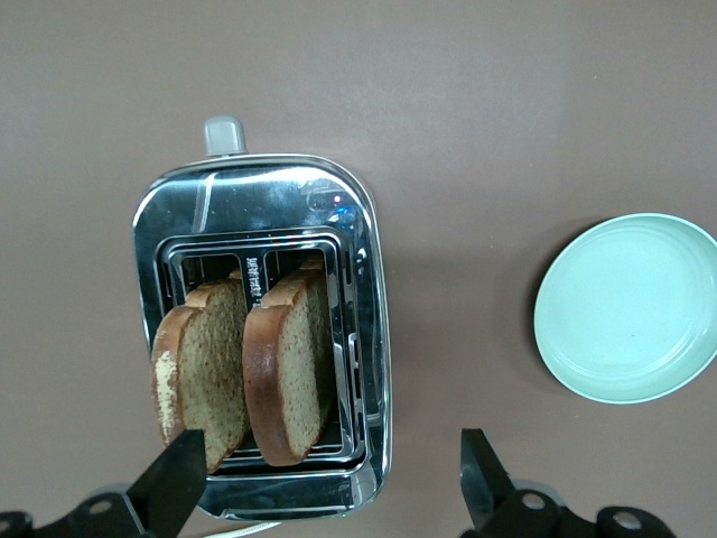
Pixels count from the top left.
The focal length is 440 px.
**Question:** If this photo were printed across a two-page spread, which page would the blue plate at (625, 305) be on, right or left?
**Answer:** Right

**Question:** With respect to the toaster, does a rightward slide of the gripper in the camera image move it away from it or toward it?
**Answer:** Away from it

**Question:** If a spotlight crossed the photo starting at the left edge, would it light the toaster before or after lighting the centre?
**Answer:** Before

